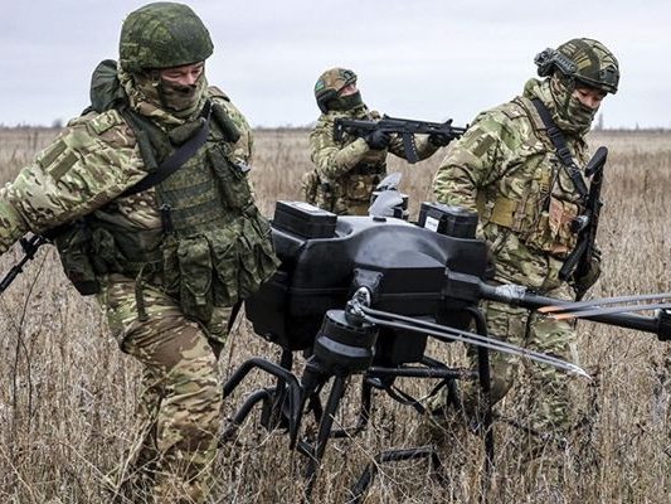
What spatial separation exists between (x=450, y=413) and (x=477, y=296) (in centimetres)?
98

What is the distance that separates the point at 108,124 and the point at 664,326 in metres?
1.91

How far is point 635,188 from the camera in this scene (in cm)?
1357

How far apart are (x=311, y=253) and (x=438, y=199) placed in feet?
4.90

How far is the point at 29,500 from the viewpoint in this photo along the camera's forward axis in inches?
141

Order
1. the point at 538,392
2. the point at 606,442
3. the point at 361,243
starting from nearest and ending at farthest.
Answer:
the point at 361,243 < the point at 606,442 < the point at 538,392

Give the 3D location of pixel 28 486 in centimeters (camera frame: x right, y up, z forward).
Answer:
(-101, -77, 340)

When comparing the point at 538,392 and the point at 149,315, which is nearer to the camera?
the point at 149,315

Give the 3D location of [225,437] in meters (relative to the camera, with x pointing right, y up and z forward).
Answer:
(-0.42, -0.72, 4.00)

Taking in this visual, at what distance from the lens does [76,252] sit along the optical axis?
3.54 metres

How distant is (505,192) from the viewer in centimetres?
479

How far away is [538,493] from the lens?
359 cm

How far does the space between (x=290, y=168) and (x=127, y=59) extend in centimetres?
1405

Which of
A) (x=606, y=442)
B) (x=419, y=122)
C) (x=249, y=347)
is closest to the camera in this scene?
(x=606, y=442)

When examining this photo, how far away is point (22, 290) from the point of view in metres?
7.15

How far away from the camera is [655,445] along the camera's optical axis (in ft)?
13.8

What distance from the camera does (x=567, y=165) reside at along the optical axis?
15.6 ft

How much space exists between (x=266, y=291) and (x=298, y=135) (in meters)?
43.5

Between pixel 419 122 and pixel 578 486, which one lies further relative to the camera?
pixel 419 122

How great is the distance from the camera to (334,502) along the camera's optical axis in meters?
3.70

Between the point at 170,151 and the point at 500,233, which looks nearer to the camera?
the point at 170,151

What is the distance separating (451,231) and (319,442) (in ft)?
2.71

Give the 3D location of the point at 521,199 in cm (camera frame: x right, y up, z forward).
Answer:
(85, 24, 475)
